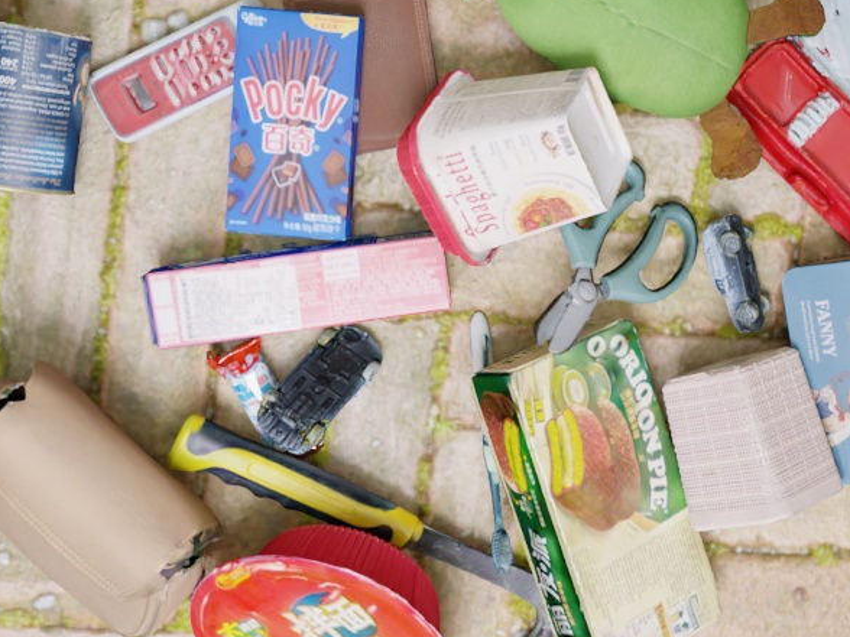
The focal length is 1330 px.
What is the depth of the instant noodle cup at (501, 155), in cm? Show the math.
Edge pixels: (411, 193), (613, 106)
Physical size: about 14.9 cm
Size in the image = sqrt((613 - 411)^2 + (193 - 106)^2) = 220 px
Distance from the camera = focal length * physical size / size in the image = 1330 * 14.9 / 220 = 90.1 cm
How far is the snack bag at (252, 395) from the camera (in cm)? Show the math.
Edge pixels: (230, 346), (310, 455)
Physical size: about 9.8 cm
Size in the image = sqrt((310 - 230)^2 + (455 - 346)^2) = 135 px
Distance from the camera = focal length * physical size / size in the image = 1330 * 9.8 / 135 = 96.5 cm
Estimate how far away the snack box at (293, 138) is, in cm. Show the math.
Edge pixels: (301, 11), (286, 236)
Physical size: about 15.7 cm
Size in the image = sqrt((301 - 286)^2 + (236 - 11)^2) = 225 px
Distance from the camera = focal length * physical size / size in the image = 1330 * 15.7 / 225 = 92.8 cm
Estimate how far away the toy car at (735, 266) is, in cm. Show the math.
Edge pixels: (722, 215), (749, 334)
Physical size: about 9.1 cm
Size in the image = sqrt((749 - 722)^2 + (334 - 215)^2) = 122 px
Distance from the camera = focal length * physical size / size in the image = 1330 * 9.1 / 122 = 99.2 cm
